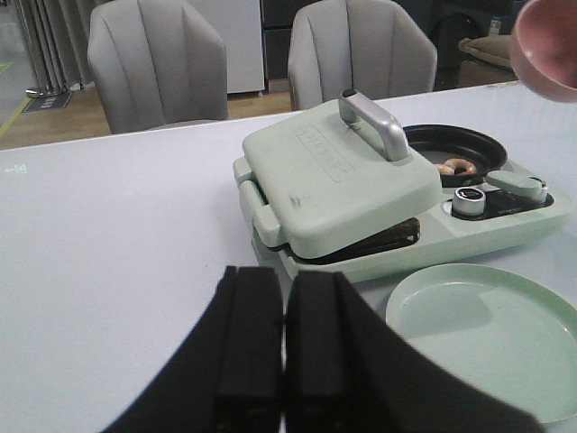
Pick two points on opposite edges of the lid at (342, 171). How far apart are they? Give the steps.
Actual span: about 17.9 cm
Opposite edges: (251, 210), (406, 144)
Span in the image = sqrt((406 - 251)^2 + (210 - 144)^2) = 168 px
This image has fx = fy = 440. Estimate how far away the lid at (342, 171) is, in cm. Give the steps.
Distance from the camera = focal length * actual span / span in the image = 440 * 17.9 / 168 = 46.9 cm
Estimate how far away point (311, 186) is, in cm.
46.7
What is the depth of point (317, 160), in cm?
50.4
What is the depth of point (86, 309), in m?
0.476
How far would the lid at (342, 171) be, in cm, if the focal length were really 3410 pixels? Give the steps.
Distance from the camera = focal length * actual span / span in the image = 3410 * 17.9 / 168 = 363.3 cm
